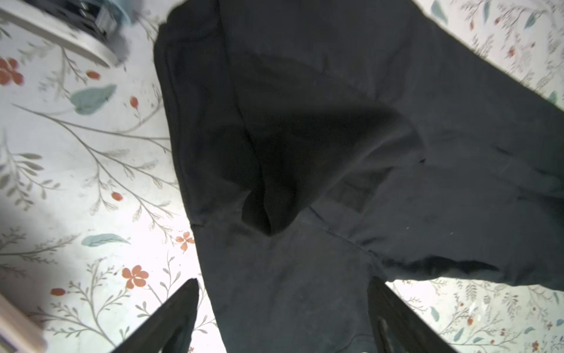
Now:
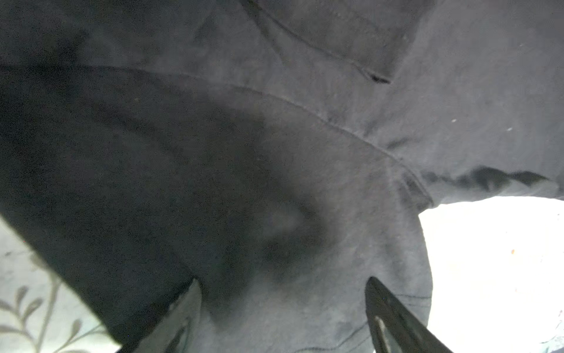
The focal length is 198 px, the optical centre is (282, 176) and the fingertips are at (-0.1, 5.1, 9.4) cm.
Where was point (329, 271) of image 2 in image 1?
[324, 311]
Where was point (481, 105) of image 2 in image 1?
[426, 219]
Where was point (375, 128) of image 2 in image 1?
[355, 234]
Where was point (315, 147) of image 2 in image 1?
[321, 243]
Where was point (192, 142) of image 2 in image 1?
[265, 239]
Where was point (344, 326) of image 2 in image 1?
[330, 347]
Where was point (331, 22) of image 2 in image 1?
[332, 186]
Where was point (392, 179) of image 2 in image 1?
[364, 262]
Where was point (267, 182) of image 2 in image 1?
[295, 259]
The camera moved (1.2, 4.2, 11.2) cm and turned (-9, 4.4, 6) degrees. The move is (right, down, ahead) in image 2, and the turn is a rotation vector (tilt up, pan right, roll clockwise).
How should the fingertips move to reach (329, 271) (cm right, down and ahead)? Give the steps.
Same point in image 1: (324, 311)
Lens distortion: small
Corrected for the turn = (324, 311) rotated by (9, -4.4, -6) degrees = (316, 264)
Parallax in x = 316 - 329 = -13 px
Pixels from centre = 316 - 282 = 34 px
Depth = (focal length * move right - pixels from centre * move ahead) / parallax = (198 * 1.2 - 34 * 11.2) / (-13) = (237.6 - 380.8) / (-13) = -143.2 / (-13) = 11.0 cm
Right of the camera ~ 2.6 cm
Down from the camera ~ 4.9 cm
From the fingertips = (right, down, depth) - fingertips = (2.6, 4.9, 11.0) - (-0.1, 5.1, 9.4) = (2.7, -0.2, 1.6) cm
Between the fingers? maybe
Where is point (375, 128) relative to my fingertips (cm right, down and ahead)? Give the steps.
Same point in image 1: (355, 234)
Lens distortion: small, but non-square pixels can throw off triangulation
Depth ~ 11.1 cm
Right of the camera ~ 5.3 cm
Down from the camera ~ -2.5 cm
From the fingertips = (right, down, depth) - fingertips = (5.3, -2.5, 11.1) - (-0.1, 5.1, 9.4) = (5.4, -7.6, 1.7) cm
Between the fingers? no
